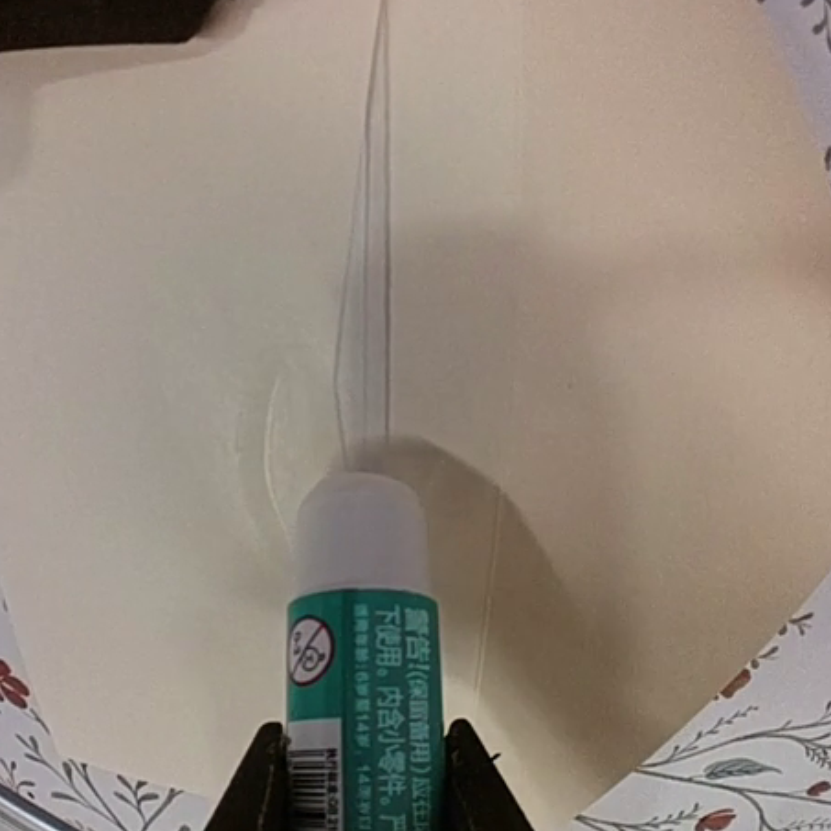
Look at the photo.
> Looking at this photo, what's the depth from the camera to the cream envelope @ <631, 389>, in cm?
It's about 9.6 centimeters away.
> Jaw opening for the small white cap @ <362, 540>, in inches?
It's about 0.8 inches across.
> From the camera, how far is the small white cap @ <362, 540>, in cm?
Somewhere near 9.2 centimeters.
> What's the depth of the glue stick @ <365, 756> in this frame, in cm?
7.5 centimeters from the camera.
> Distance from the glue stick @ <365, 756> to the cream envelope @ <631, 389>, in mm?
69 millimeters or so.
